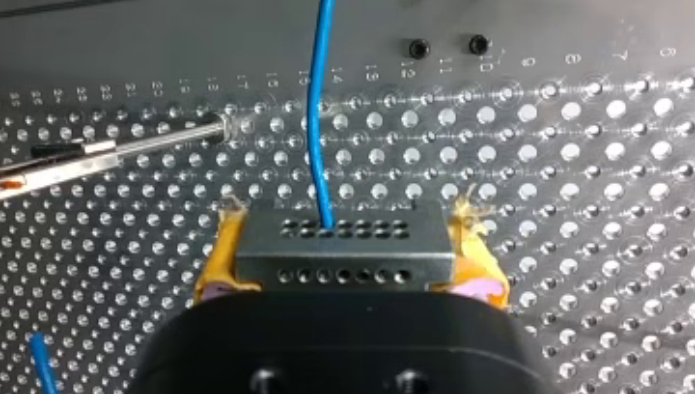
what is distance of the spot at pixel <611, 308> to the camera

around 302 mm

what is distance of the spot at pixel <643, 381> to the camera

around 305 mm

what is distance of the spot at pixel <410, 56> to the camera

around 304 mm

what is distance of the spot at pixel <522, 263> to the camera

around 312 mm

what is distance of the spot at pixel <184, 4> to the camera

around 340 mm

what is distance of the spot at pixel <603, 138> to the camera

around 283 mm

what is distance of the spot at pixel <692, 170> to the camera

around 274 mm

